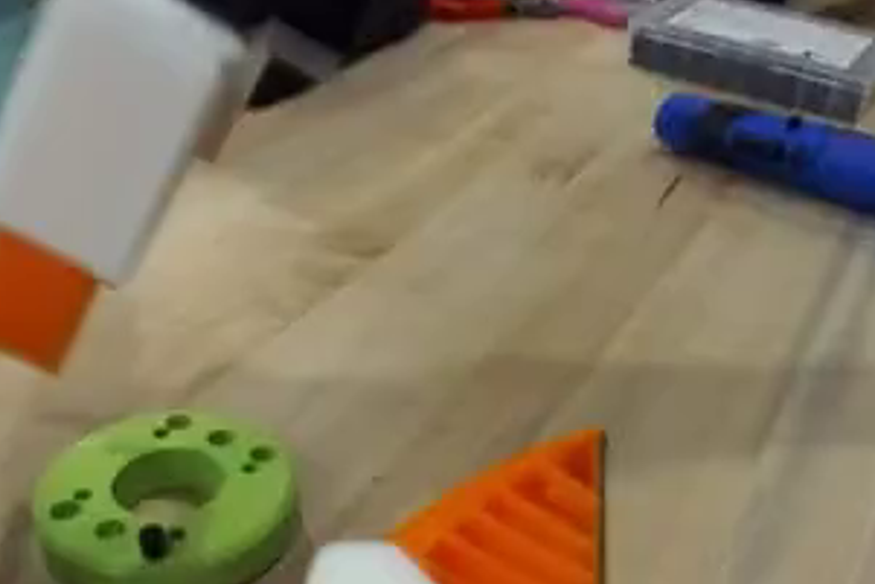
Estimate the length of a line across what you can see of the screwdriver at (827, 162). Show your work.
True size ≈ 4.3 cm
Edges: (819, 197), (836, 129)
Apparent size = √((836 − 819)² + (197 − 129)²) = 70 px
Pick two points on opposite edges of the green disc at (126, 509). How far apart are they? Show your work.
True size ≈ 8.6 cm
Edges: (33, 509), (295, 509)
Apparent size = 295 − 33 = 262 px
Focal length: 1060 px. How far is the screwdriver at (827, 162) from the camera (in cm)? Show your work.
Distance = focal length × true size / apparent size = 1060 × 4.3 / 70 = 65.1 cm
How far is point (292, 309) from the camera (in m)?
0.51
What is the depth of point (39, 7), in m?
0.61
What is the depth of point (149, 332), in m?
0.48
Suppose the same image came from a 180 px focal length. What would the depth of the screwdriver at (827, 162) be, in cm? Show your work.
Distance = focal length × true size / apparent size = 180 × 4.3 / 70 = 11.1 cm
